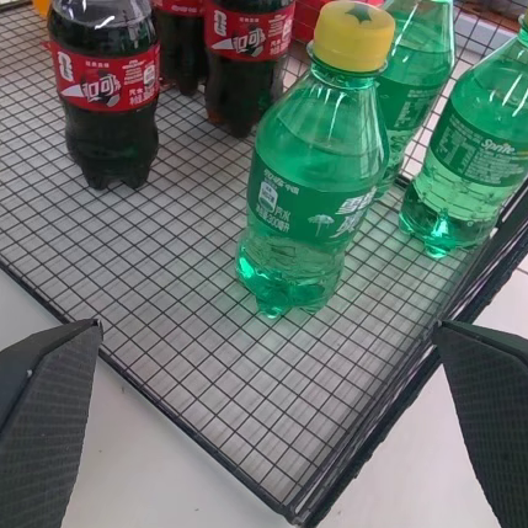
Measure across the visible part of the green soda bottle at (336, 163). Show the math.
Physical size ≈ 6.0 cm
Endpoints: (253, 149), (383, 172)
Size in pixels = √((383 - 253)² + (172 - 149)²) = 132 px
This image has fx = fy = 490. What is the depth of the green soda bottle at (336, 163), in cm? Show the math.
Distance = focal length × physical size / size in pixels = 490 × 6.0 / 132 = 22.3 cm
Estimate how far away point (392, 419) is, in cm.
14.0
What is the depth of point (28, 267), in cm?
29.7
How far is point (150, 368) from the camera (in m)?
0.266
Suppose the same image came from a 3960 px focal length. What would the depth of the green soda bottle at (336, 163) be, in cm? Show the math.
Distance = focal length × physical size / size in pixels = 3960 × 6.0 / 132 = 180.0 cm
